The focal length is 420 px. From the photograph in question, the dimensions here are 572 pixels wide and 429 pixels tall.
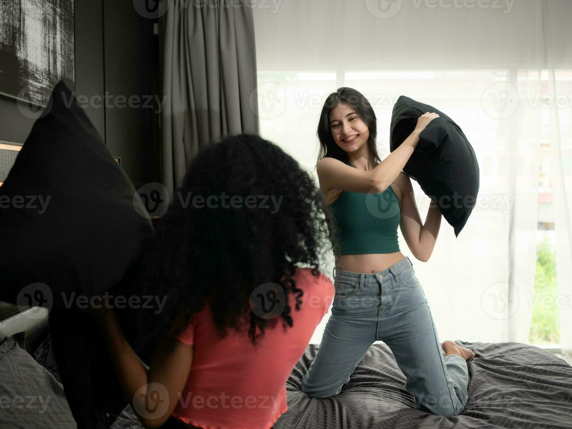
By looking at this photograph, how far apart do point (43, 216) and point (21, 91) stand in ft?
3.26

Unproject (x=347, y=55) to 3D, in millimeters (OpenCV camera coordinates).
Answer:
(440, -1130, 3012)

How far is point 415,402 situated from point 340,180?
83cm

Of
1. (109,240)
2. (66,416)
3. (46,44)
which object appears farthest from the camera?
(46,44)

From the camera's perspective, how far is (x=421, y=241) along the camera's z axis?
175 centimetres

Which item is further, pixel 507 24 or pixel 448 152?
pixel 507 24

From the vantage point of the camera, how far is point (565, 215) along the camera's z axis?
9.72 feet

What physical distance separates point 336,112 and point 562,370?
1.31m

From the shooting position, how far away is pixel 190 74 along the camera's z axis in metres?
2.85

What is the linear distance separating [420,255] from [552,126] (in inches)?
78.2

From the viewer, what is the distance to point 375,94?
301 cm

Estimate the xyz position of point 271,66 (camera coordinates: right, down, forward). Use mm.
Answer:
(-102, -1054, 3033)

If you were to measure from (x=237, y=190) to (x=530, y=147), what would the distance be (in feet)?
9.72

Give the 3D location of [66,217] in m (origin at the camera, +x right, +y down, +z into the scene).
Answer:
(-0.36, 0.01, 0.70)

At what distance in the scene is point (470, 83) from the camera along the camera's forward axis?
3.01m

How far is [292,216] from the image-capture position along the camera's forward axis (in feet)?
2.63

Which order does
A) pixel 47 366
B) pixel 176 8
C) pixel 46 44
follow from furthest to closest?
1. pixel 176 8
2. pixel 46 44
3. pixel 47 366

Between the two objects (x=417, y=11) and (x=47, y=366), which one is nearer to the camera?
(x=47, y=366)

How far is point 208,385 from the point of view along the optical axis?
82 cm

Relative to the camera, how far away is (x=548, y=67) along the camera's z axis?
2.94 metres

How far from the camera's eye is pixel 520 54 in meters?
2.97

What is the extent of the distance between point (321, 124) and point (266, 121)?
53.3 inches

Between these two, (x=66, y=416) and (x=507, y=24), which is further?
(x=507, y=24)
